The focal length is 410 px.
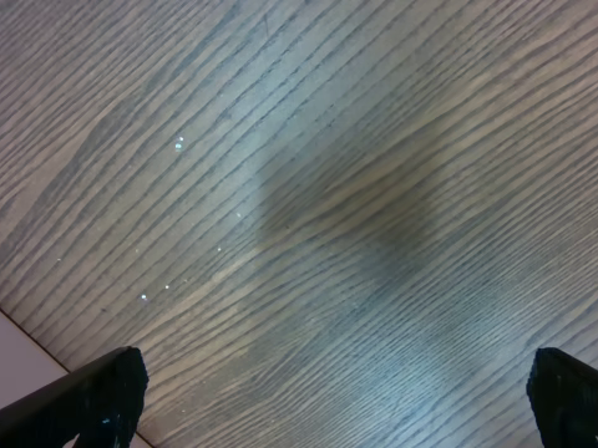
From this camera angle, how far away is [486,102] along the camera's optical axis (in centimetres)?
23.8

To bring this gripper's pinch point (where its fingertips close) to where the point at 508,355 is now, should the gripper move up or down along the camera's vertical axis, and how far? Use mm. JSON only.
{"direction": "down", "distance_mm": 58}

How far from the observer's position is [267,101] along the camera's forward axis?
24.8cm

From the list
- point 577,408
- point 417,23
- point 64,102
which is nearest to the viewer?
point 577,408

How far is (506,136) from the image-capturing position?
0.792 feet

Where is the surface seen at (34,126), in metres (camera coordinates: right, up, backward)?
(-0.163, 0.061, -0.262)

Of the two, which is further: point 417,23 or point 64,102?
point 64,102

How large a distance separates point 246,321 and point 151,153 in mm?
126

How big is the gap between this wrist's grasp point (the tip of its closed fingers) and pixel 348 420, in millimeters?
224

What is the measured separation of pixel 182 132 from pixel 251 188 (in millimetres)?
54

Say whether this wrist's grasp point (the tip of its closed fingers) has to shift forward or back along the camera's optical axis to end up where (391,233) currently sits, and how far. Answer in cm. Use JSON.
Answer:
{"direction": "forward", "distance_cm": 16.5}

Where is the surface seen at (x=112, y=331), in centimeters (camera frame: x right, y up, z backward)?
(-12.7, -7.4, -28.8)

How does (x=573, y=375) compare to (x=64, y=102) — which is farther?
(x=64, y=102)

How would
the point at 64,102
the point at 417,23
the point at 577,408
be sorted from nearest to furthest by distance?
the point at 577,408 → the point at 417,23 → the point at 64,102

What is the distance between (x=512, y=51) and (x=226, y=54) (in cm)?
17.2

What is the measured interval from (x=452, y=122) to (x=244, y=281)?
16.8cm

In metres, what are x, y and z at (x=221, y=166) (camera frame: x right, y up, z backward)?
(-0.048, 0.036, -0.259)

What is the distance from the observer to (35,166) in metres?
0.27

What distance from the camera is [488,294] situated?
26.3cm

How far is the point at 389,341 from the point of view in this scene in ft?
0.90

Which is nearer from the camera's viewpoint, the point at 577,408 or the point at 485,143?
the point at 577,408

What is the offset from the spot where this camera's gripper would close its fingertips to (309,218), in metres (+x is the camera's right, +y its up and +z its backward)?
(0.000, 0.038, -0.167)

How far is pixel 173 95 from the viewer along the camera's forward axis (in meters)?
0.25

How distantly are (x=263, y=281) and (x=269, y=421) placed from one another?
0.350 ft

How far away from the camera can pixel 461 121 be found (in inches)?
9.51

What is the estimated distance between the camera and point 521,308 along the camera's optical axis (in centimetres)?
26.3

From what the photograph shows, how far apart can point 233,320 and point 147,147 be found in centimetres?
12.6
